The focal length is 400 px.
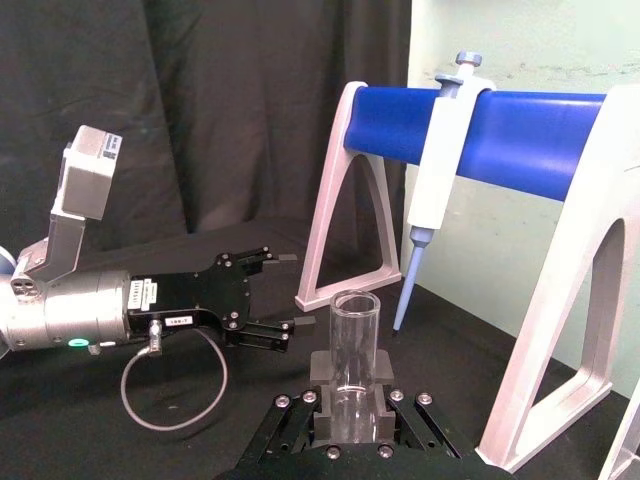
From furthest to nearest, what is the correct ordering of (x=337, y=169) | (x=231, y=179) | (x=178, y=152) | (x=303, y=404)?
1. (x=231, y=179)
2. (x=178, y=152)
3. (x=337, y=169)
4. (x=303, y=404)

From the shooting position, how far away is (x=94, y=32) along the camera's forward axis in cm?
56.3

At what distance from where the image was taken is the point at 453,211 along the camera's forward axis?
85.1cm

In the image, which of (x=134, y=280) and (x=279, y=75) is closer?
(x=134, y=280)

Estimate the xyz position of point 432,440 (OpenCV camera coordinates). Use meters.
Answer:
(0.035, 0.062, 0.122)

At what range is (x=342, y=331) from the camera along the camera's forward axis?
14.1 centimetres

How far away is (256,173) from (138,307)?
518 millimetres

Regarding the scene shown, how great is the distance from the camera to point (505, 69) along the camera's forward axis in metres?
0.677

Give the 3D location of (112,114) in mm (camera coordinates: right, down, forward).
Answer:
(-325, -198, 614)

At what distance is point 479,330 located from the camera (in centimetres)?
48.0

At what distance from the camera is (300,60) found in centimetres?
73.8

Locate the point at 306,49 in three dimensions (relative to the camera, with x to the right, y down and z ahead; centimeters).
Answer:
(-2.4, -35.8, 73.4)

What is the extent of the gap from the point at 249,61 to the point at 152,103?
0.614 ft

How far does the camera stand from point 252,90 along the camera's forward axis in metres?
0.724

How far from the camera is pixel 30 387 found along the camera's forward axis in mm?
389

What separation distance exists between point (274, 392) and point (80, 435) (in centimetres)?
17.2

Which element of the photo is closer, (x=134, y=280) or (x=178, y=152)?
(x=134, y=280)

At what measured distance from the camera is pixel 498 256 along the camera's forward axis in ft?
2.600

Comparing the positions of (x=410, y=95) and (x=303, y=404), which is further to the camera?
(x=410, y=95)

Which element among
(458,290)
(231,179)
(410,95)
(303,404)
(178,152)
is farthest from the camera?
(458,290)

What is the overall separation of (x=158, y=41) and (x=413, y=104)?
0.466m

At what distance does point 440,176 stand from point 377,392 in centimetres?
21.0
